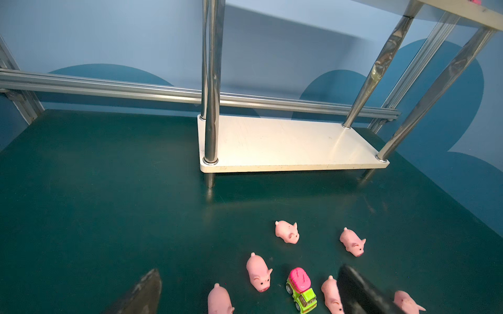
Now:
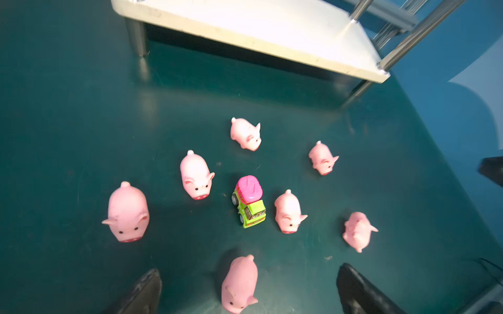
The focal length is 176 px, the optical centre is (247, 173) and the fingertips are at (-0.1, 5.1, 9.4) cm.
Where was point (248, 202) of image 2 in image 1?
[301, 291]
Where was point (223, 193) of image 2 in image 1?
[278, 284]
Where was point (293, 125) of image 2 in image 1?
[320, 215]
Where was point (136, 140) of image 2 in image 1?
[214, 248]
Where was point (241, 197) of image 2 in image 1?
[295, 287]
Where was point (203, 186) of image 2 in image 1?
[266, 281]
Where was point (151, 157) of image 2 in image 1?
[225, 260]
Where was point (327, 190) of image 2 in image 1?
[365, 270]
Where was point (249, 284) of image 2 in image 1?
out of view
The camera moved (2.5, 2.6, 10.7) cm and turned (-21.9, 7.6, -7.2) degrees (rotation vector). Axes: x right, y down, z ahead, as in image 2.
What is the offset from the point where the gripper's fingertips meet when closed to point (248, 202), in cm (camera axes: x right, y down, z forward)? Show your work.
Match in image 1: (301, 291)
Lens distortion: small, but non-square pixels can throw off triangulation
Depth ≈ 19.6 cm
Right of the camera = (x - centre x) * depth / focal length = (248 - 247) * 19.6 / 176 = 0.1 cm
Down from the camera = (y - centre y) * depth / focal length = (202 - 173) * 19.6 / 176 = 3.2 cm
From the fingertips = (right, down, depth) - fingertips = (0.1, 3.2, 19.6) - (-0.1, 5.1, 9.4) = (0.2, -1.9, 10.2) cm
Is that point where the fingertips would close? no
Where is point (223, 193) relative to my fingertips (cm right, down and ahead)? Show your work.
Match in image 1: (278, 284)
Lens distortion: small, but non-square pixels can throw off triangulation
Depth ≈ 21.8 cm
Right of the camera ≈ -3.0 cm
Down from the camera ≈ 2.3 cm
From the fingertips = (right, down, depth) - fingertips = (-3.0, 2.3, 21.8) - (-0.1, 5.1, 9.4) = (-2.9, -2.8, 12.4) cm
Is that point where the fingertips would close? no
